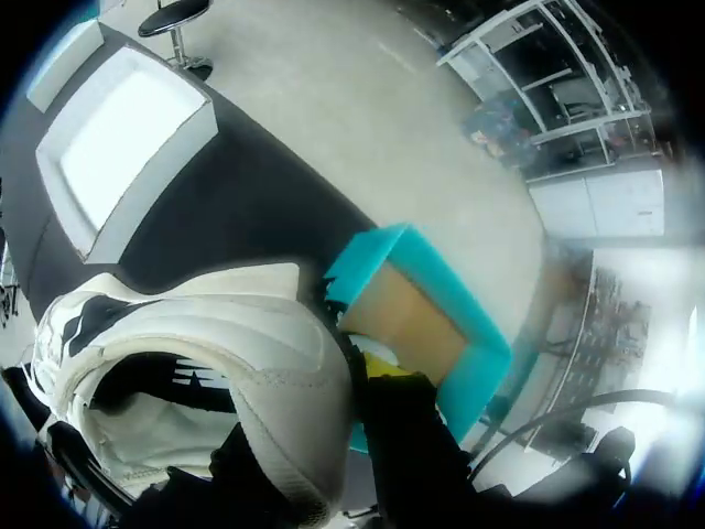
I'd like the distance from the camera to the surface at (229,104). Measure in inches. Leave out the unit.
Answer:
12.4
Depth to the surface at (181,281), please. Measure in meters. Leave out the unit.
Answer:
0.306
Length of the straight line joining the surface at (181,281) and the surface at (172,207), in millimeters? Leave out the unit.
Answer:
122
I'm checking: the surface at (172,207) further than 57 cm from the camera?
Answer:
No.
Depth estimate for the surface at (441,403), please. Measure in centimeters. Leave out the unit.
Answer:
44.3
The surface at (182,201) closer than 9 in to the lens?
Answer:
No.
